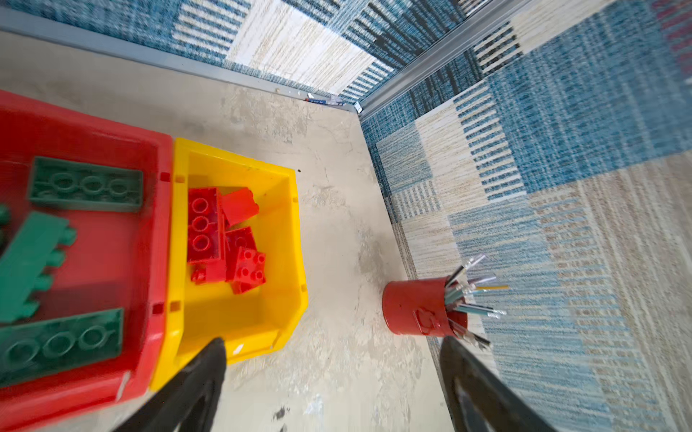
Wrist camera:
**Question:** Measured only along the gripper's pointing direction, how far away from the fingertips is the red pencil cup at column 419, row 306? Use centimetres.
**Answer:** 22.7

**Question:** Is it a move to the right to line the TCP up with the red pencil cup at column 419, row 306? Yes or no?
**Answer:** Yes

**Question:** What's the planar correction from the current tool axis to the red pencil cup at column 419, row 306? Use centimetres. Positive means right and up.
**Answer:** (14.8, -22.7)

